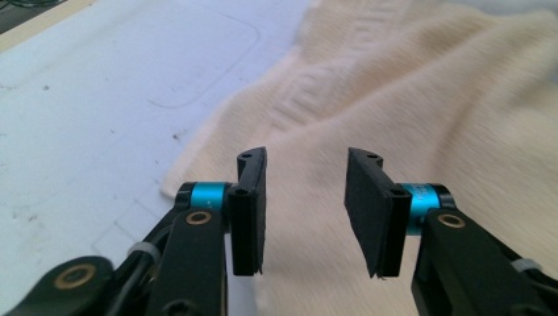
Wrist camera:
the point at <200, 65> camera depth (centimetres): 29
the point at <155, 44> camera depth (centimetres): 31
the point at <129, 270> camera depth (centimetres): 6
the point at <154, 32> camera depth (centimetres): 32
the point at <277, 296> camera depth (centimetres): 17
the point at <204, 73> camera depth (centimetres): 28
